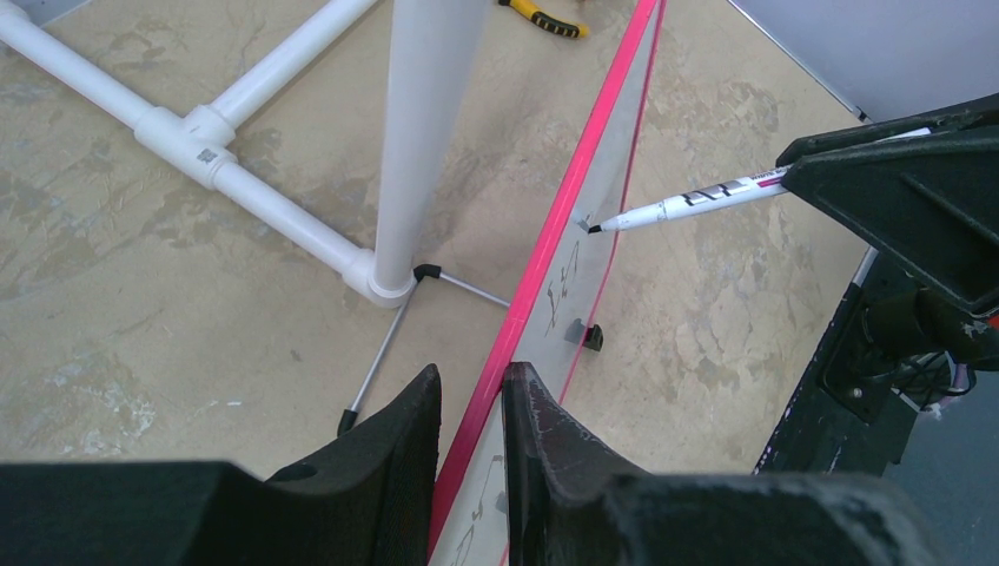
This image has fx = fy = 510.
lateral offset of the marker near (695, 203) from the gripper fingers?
right 0.085 meters
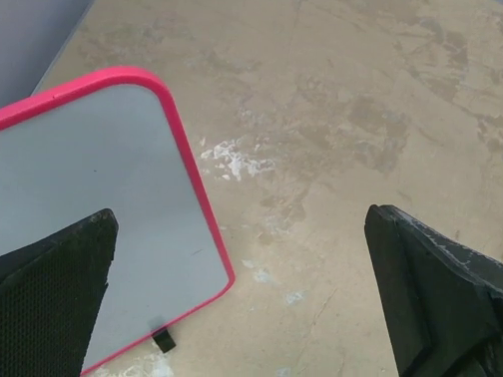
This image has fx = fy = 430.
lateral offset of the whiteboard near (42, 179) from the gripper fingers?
left 0.092 meters
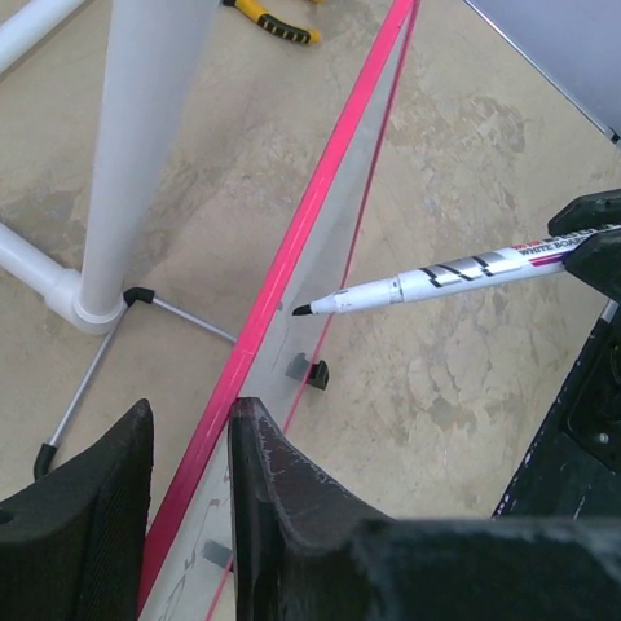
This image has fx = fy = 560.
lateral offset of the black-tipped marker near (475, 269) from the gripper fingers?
right 0.080 meters
